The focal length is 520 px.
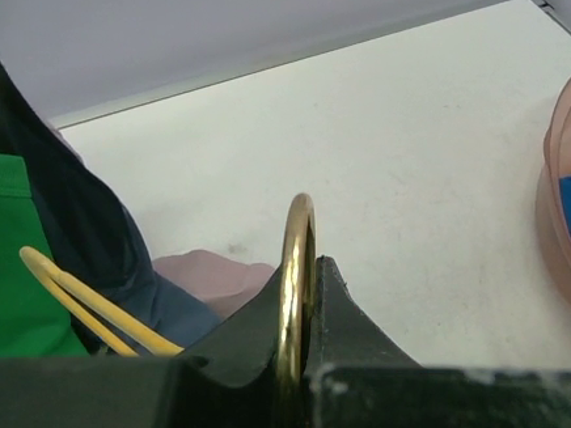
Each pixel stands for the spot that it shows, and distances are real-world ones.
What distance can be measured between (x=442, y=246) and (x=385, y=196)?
3.59 inches

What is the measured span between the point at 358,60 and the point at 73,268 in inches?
20.44

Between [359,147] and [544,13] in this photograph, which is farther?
[544,13]

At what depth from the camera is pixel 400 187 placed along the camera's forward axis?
62.4 centimetres

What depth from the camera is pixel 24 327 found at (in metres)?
0.36

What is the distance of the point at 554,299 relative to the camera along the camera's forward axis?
21.09 inches

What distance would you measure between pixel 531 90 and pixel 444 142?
17.6 cm

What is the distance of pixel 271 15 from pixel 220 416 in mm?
749

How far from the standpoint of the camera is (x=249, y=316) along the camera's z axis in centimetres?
9.6

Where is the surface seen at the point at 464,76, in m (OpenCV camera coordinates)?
(0.263, -0.202, 0.733)

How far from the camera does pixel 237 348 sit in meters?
0.08

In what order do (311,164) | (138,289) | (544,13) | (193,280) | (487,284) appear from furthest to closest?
(544,13) > (311,164) > (487,284) > (193,280) > (138,289)

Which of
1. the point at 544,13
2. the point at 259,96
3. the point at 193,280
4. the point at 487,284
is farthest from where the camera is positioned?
the point at 544,13

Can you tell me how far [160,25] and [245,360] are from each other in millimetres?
683

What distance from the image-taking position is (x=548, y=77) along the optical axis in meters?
0.73

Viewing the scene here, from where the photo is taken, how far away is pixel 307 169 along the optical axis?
64.3cm

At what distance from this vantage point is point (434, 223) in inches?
23.37

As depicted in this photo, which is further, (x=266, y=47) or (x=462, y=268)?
(x=266, y=47)

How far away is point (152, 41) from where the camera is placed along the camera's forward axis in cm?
69.9

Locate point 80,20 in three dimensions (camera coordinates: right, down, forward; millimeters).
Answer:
(-247, -235, 638)

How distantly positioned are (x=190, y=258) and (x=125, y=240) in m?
0.11

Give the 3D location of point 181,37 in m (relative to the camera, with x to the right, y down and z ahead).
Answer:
(-0.140, -0.241, 0.709)

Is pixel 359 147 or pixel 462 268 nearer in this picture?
pixel 462 268
